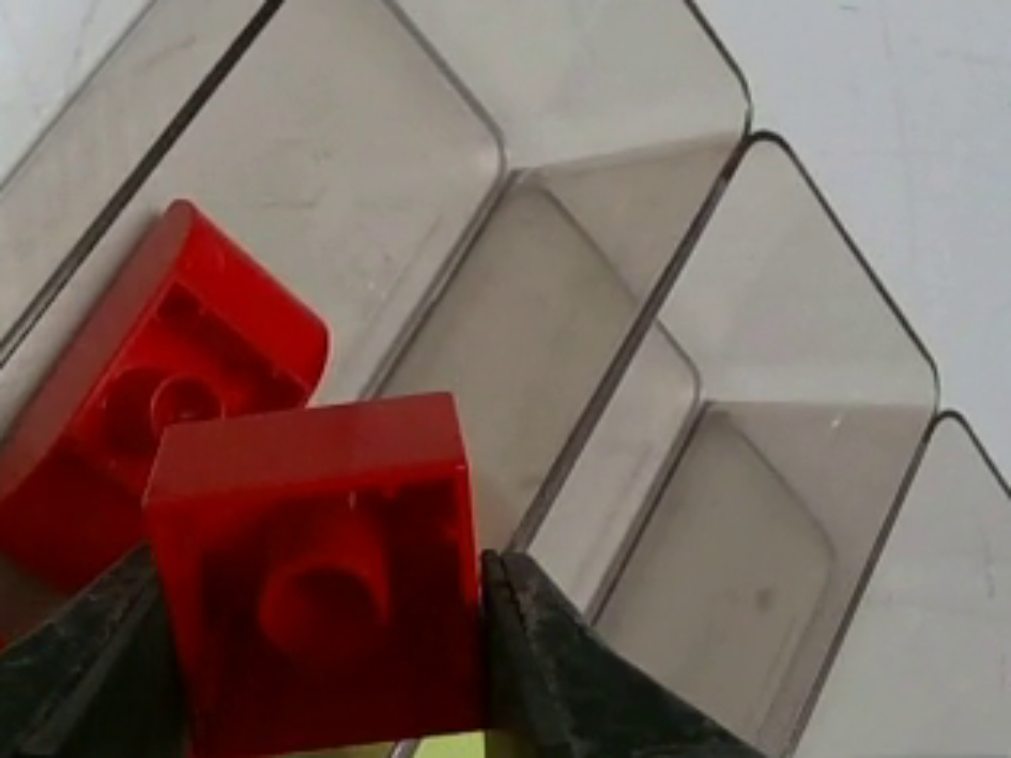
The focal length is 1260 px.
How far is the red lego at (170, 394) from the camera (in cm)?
19.6
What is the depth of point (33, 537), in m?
0.19
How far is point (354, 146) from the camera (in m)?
0.24
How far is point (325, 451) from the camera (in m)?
0.13
